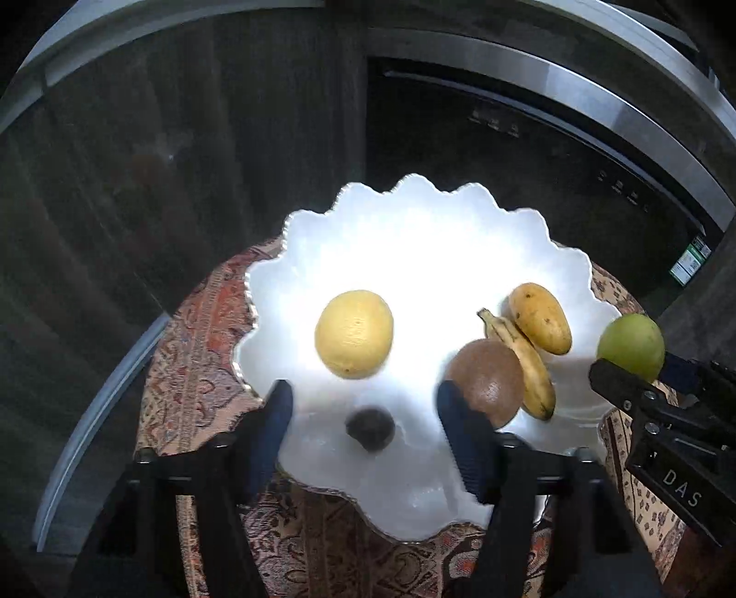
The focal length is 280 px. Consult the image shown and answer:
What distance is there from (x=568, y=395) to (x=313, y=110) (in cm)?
46.7

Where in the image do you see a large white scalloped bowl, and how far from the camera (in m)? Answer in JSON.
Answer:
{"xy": [414, 221], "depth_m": 0.252}

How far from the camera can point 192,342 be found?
0.225 m

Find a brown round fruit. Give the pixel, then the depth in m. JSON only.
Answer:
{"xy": [489, 382], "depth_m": 0.154}

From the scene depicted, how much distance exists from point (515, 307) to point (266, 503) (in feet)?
0.775

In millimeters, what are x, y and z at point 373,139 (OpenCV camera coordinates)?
(14, -290, 411)

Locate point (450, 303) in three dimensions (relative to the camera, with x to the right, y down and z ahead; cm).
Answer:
(7.6, -0.8, 24.3)

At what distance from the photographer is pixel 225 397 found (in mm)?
198

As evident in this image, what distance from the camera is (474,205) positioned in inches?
9.63

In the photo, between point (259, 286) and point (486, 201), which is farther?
point (486, 201)

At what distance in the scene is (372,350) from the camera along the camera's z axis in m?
0.178

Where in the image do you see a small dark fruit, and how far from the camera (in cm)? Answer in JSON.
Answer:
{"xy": [370, 429], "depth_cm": 17.2}

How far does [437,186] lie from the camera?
1.380 feet

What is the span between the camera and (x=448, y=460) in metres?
0.168

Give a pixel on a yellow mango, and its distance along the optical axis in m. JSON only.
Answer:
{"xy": [541, 319], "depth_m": 0.183}

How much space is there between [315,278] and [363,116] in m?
0.341

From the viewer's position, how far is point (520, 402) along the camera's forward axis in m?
0.160

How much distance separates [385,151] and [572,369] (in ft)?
1.367

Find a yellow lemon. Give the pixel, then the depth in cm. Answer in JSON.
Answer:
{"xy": [353, 334], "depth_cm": 17.4}

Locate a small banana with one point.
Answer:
(525, 364)

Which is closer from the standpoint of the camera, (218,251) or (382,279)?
(382,279)

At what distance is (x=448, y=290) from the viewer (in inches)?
9.77

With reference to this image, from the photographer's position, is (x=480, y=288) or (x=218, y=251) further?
(x=218, y=251)
